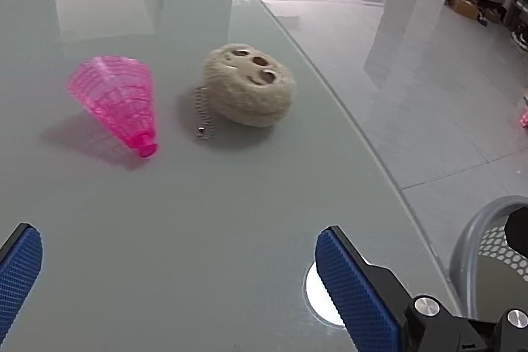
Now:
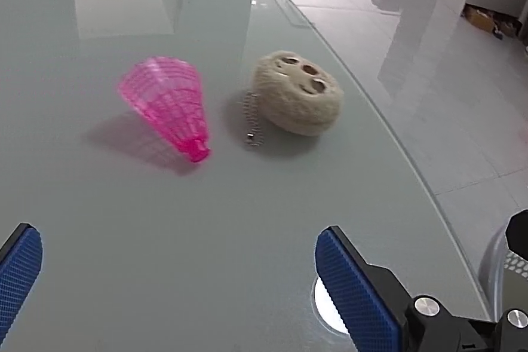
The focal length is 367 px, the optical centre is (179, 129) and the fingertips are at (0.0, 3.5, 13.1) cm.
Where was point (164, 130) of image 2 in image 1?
[113, 127]
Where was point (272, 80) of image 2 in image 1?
[220, 73]
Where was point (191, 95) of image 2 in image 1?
[138, 91]
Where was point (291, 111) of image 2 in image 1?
[238, 103]
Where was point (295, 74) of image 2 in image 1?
[244, 66]
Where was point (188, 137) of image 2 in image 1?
[136, 132]
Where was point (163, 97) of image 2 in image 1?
[109, 95]
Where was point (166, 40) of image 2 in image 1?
[148, 40]
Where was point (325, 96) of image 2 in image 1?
[274, 86]
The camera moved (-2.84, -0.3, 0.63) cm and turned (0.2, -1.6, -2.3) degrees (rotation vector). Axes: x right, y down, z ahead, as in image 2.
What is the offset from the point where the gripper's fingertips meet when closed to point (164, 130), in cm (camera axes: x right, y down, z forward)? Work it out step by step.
Match in image 1: (113, 127)
Lens distortion: small
Corrected for the turn = (113, 127) rotated by (-0.2, 1.6, 2.3) degrees = (124, 126)
Shift in x = 124 - 164 = -40 px
Pixels from centre = 124 - 179 = -55 px
Depth = (focal length * move right - pixels from centre * move ahead) / shift = (367 * (-2.84) - (-55) * 0.63) / (-40) = (-1042.28 - (-34.65)) / (-40) = -1007.63 / (-40) = 25.2 cm
Right of the camera = (x - centre x) * depth / focal length = (164 - 179) * 25.2 / 367 = -1.0 cm
Down from the camera = (y - centre y) * depth / focal length = (130 - 129) * 25.2 / 367 = 0.1 cm
From the fingertips = (right, down, depth) - fingertips = (-1.0, 0.1, 25.2) - (0.0, 3.5, 13.1) = (-1.0, -3.4, 12.1) cm
Would the fingertips close on that exact spot? no
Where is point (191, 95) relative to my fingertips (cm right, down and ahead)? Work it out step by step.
Match in image 1: (138, 91)
Lens distortion: small
Corrected for the turn = (138, 91) rotated by (-0.2, 1.6, 2.3) degrees = (150, 91)
Shift in x = 150 - 191 = -41 px
Pixels from centre = 150 - 179 = -29 px
Depth = (focal length * move right - pixels from centre * move ahead) / shift = (367 * (-2.84) - (-29) * 0.63) / (-41) = (-1042.28 - (-18.27)) / (-41) = -1024.01 / (-41) = 25.0 cm
Right of the camera = (x - centre x) * depth / focal length = (191 - 179) * 25.0 / 367 = 0.8 cm
Down from the camera = (y - centre y) * depth / focal length = (95 - 129) * 25.0 / 367 = -2.3 cm
From the fingertips = (right, down, depth) - fingertips = (0.8, -2.3, 25.0) - (0.0, 3.5, 13.1) = (0.8, -5.8, 11.9) cm
Would the fingertips close on that exact spot? no
